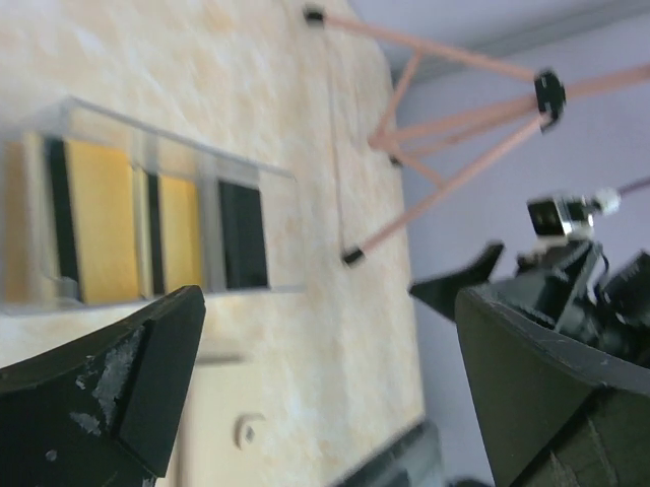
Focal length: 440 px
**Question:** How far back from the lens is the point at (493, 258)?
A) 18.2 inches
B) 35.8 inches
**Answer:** A

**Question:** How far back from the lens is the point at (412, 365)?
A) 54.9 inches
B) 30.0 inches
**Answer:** B

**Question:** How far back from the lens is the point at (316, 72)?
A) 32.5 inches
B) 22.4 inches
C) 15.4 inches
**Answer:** B

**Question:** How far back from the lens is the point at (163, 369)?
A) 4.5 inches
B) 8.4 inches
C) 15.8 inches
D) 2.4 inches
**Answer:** A

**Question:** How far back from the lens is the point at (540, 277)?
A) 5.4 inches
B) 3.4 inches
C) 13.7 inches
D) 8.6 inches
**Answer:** C

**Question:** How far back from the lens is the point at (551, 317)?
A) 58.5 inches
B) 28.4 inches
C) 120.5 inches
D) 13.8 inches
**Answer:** D

